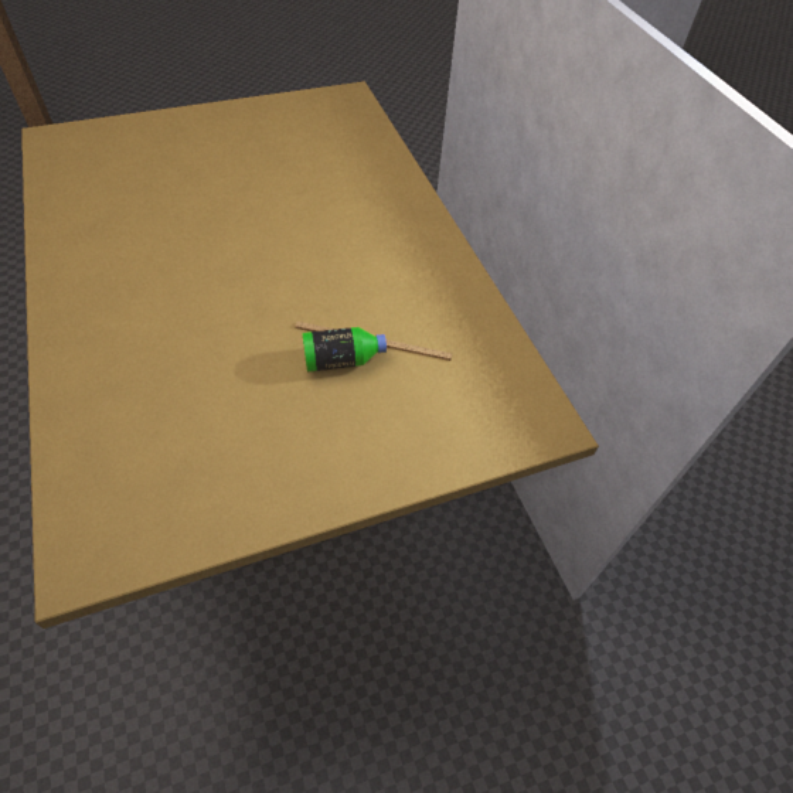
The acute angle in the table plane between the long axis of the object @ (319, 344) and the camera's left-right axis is 11 degrees.
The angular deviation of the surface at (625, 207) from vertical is 0 degrees.
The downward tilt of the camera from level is 54 degrees.
